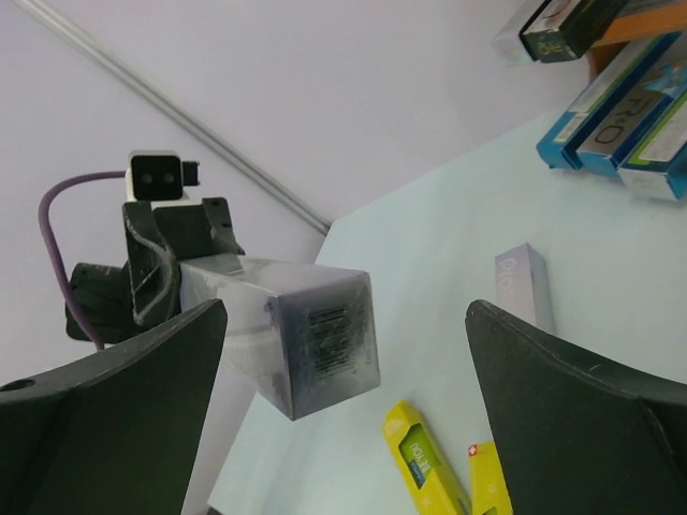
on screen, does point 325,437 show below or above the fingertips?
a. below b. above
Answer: a. below
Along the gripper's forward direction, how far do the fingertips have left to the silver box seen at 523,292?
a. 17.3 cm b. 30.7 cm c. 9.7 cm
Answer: a. 17.3 cm
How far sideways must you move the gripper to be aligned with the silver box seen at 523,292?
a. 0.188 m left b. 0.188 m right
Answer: b. 0.188 m right
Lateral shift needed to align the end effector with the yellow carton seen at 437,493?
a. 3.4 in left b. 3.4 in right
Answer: b. 3.4 in right
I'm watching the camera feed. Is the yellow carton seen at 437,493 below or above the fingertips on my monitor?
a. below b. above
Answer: a. below
